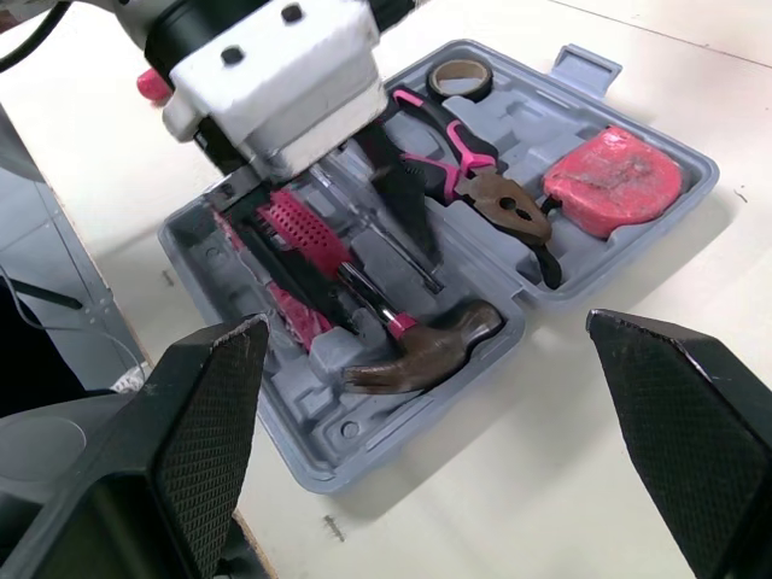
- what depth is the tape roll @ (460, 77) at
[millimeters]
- About 328mm.
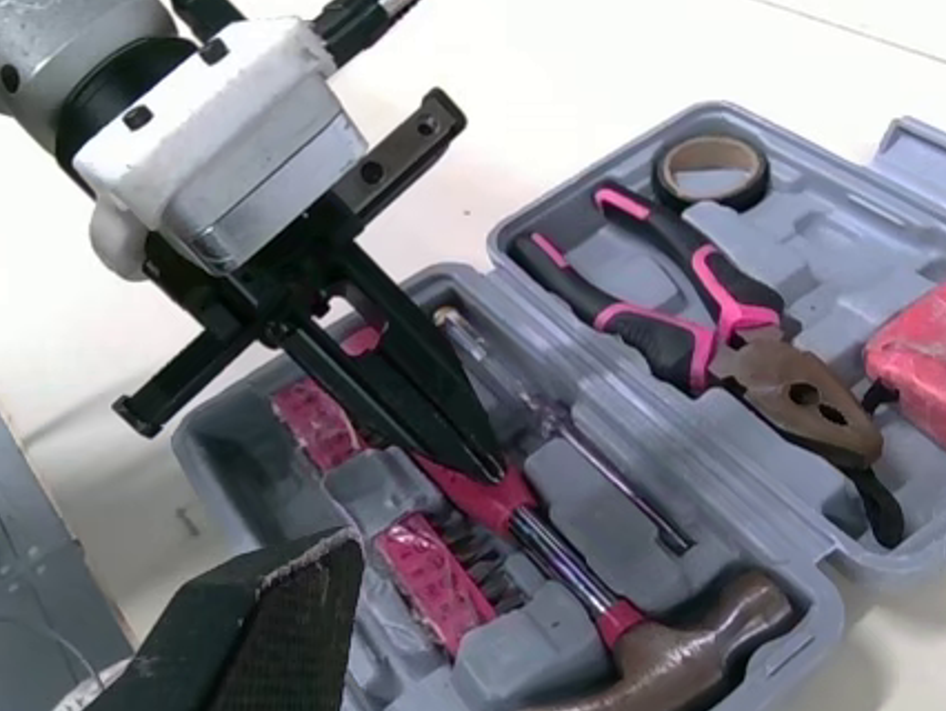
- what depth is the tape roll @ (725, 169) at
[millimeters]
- About 344mm.
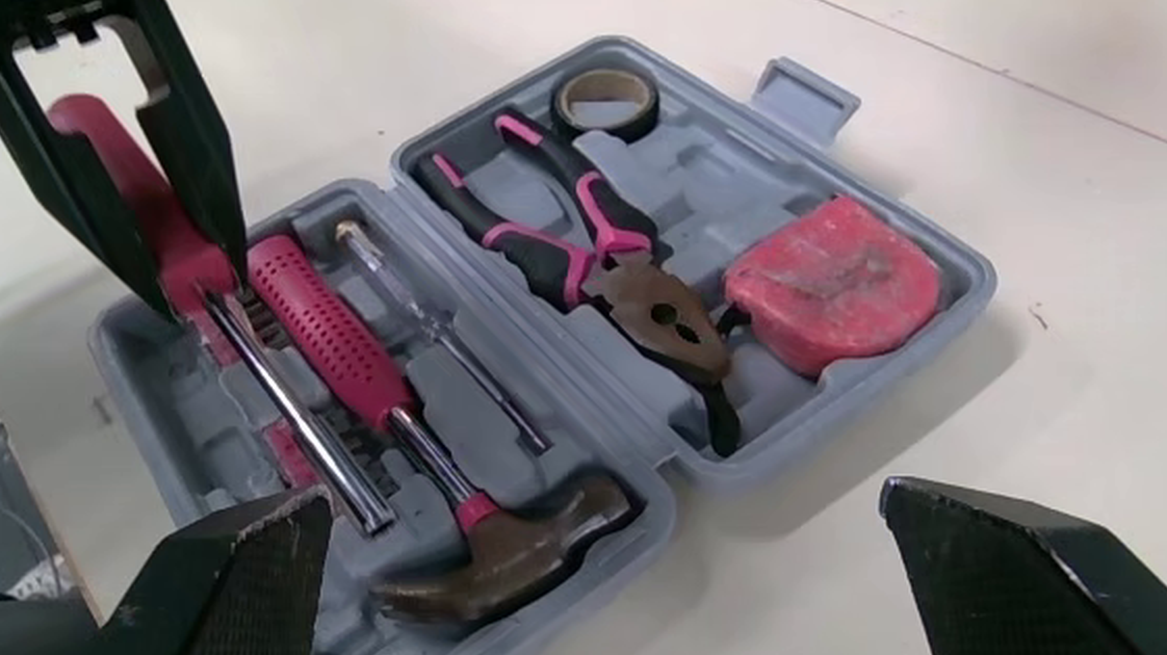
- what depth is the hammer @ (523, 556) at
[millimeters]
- About 222mm.
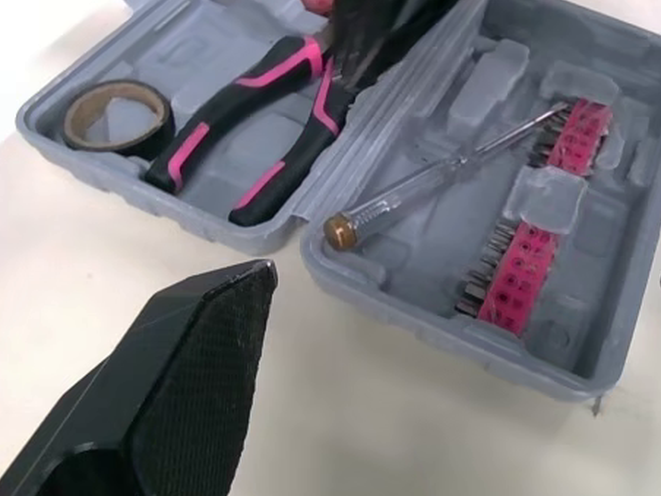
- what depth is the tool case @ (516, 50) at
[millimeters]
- About 282mm.
